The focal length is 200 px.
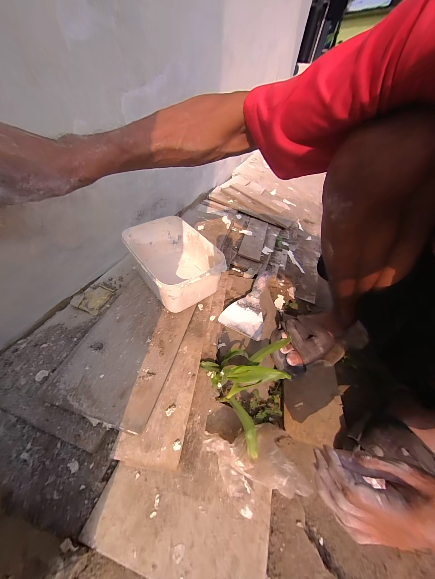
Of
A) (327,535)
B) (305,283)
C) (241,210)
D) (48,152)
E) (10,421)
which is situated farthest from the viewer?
(241,210)

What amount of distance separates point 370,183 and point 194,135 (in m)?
0.205

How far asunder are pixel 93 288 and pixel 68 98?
0.313 metres

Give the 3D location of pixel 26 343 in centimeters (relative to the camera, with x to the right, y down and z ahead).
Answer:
(-31.5, 8.9, 33.2)

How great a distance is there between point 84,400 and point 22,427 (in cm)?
9.6

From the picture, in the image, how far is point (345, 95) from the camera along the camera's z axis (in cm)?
18.5

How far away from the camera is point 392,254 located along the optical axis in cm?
26.9

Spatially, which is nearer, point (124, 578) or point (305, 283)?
point (124, 578)

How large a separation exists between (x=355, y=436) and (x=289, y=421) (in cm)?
11.7

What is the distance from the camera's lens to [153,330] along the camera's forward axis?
35.8cm

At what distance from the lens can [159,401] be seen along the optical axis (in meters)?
0.306

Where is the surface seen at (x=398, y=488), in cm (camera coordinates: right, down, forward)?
(18.4, 20.2, 20.4)

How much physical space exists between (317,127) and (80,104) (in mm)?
351

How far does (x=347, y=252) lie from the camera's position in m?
0.266

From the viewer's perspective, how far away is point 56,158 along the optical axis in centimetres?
19.9

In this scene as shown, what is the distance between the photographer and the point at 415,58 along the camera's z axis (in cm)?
14.7

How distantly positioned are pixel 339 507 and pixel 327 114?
0.408 m

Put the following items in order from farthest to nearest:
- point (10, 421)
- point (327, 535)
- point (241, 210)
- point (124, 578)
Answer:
point (241, 210), point (327, 535), point (10, 421), point (124, 578)

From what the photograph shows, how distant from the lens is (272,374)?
1.057 feet

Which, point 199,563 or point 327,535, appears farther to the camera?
point 327,535

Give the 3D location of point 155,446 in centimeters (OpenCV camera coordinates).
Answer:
(-8.2, 21.1, 27.0)

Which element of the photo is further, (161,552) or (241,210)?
(241,210)

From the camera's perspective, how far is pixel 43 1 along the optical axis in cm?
24.3
